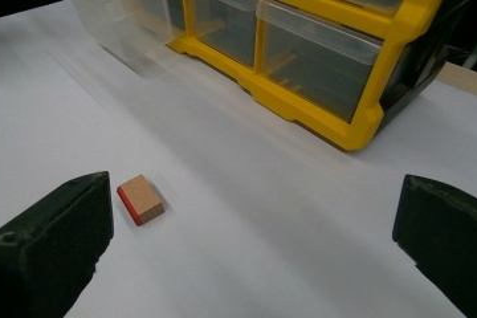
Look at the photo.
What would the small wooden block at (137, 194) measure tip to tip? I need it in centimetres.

around 3.7 centimetres

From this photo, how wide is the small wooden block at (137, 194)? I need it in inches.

I'd say 0.9 inches.

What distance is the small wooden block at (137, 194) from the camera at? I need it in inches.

It's 9.0 inches away.

